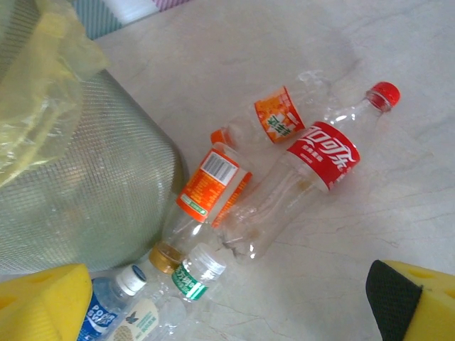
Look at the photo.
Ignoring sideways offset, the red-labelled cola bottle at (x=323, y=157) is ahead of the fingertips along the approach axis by 18.2cm.
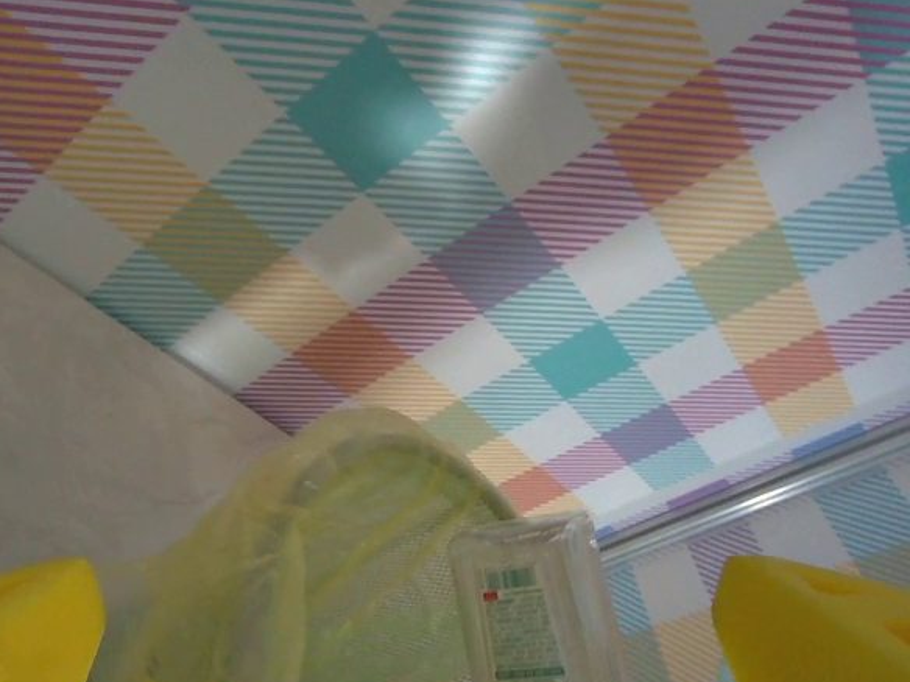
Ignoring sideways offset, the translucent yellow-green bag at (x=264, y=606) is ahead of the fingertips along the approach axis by 4.8cm.
